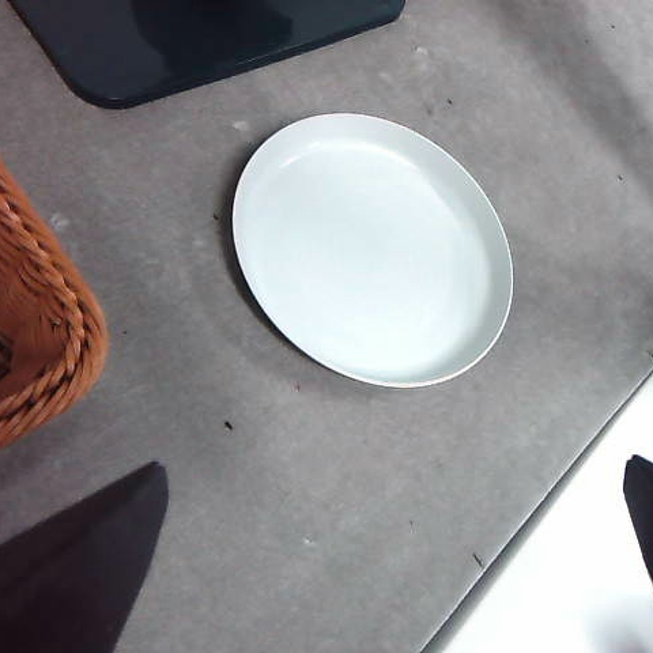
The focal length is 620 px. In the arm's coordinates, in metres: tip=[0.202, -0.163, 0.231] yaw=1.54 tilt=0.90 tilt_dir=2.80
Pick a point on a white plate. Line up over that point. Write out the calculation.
White plate: pixel (370, 244)
Spot straight below the gripper: (243, 580)
Error right in the picture ≈ 0.056 m
Error up in the picture ≈ 0.201 m
Picture right, in the arm's axes = (cos(yaw), sin(yaw)) = (cos(1.54), sin(1.54)) = (0.031, 1.000)
Picture up, in the arm's axes = (-sin(yaw), cos(yaw)) = (-1.000, 0.031)
Move = error right × picture right + error up × picture up = 0.056 × (0.031, 1.000) + 0.201 × (-1.000, 0.031) = (-0.199, 0.062) m
New position = tip + move = (0.202, -0.163) + (-0.199, 0.062) = (0.003, -0.101) m
Distance to move = √((-0.199)² + 0.062²) = 0.208 m
Lined up to begin with (within 0.02 m)? 0.208 ≥ 0.02, so no
